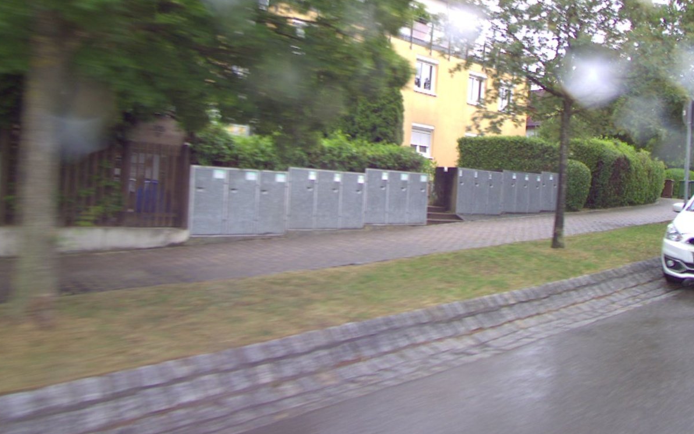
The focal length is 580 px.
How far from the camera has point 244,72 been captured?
191 inches

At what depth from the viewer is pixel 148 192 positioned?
9975mm

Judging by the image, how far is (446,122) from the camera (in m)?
24.7

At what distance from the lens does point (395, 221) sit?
13.5m

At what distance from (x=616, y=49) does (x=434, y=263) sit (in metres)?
4.04

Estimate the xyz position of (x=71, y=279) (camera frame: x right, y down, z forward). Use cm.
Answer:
(-339, 73, 727)

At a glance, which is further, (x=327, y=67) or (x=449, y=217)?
(x=449, y=217)

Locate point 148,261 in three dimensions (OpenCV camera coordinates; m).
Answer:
(-2.85, 0.61, 8.45)

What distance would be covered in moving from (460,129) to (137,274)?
19.8m

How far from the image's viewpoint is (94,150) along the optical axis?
9.32 meters

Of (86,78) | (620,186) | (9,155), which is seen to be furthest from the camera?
(620,186)

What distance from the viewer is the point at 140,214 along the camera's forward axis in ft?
32.7

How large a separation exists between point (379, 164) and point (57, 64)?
30.5 feet

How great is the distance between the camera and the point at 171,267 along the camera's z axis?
8159 mm

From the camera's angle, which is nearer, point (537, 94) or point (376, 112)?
point (537, 94)

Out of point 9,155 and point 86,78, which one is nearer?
point 86,78

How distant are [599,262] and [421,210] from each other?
239 inches

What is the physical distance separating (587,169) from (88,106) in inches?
654

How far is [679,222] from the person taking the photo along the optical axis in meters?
7.96

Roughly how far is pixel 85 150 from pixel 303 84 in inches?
220

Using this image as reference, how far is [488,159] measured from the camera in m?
20.7

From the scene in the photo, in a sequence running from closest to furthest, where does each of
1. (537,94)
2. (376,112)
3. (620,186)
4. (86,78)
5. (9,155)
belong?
(86,78) → (9,155) → (537,94) → (376,112) → (620,186)

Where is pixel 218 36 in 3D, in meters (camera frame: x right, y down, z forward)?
(-1.03, -1.39, 4.58)
